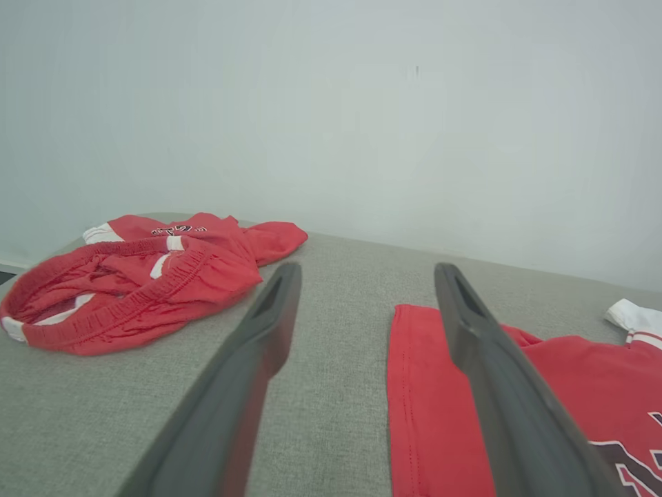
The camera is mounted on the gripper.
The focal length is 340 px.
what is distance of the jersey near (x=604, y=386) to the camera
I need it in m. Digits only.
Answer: 0.263
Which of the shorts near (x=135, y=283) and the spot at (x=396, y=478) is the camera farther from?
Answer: shorts near (x=135, y=283)
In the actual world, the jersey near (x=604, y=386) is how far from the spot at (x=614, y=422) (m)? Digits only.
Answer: 0.036
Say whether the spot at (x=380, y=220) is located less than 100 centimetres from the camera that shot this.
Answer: Yes
